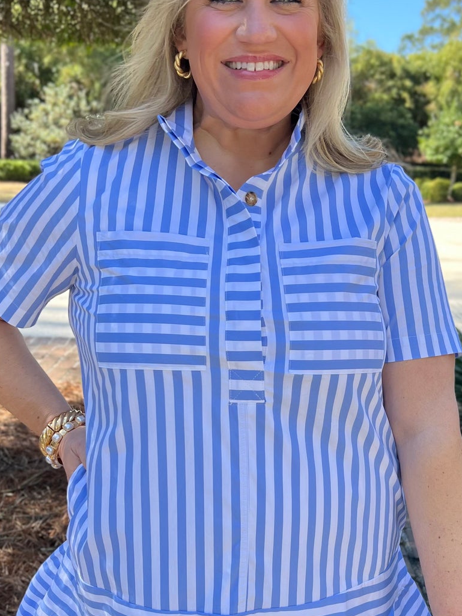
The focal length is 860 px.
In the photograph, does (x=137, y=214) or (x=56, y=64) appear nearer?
(x=137, y=214)

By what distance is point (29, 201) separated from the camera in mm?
1426

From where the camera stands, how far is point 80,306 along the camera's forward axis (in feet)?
4.66

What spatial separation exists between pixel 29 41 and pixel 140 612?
5374 mm

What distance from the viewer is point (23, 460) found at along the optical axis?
164 inches

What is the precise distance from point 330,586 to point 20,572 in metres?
2.07

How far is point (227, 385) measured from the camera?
1.28 meters

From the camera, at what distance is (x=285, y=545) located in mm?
1281

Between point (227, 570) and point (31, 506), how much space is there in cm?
255

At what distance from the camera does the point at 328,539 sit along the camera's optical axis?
51.2 inches

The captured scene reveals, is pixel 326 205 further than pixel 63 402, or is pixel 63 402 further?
pixel 63 402

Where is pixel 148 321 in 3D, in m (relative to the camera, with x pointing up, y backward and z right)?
(-0.02, -1.30, -0.12)

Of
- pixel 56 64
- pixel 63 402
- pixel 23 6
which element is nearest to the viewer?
pixel 63 402

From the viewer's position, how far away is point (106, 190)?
1.38 meters

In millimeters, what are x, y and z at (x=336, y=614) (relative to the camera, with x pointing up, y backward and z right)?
(-482, -1312, 165)

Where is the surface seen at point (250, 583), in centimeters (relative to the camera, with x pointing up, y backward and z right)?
(-42, -127, 3)

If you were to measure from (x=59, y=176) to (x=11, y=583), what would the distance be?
205 centimetres

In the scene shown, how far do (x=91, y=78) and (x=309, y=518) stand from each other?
33.0m

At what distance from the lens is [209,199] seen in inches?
54.0

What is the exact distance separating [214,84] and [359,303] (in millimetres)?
424

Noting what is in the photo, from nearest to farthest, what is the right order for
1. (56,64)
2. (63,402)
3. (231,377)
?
(231,377) < (63,402) < (56,64)

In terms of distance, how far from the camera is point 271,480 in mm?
1284
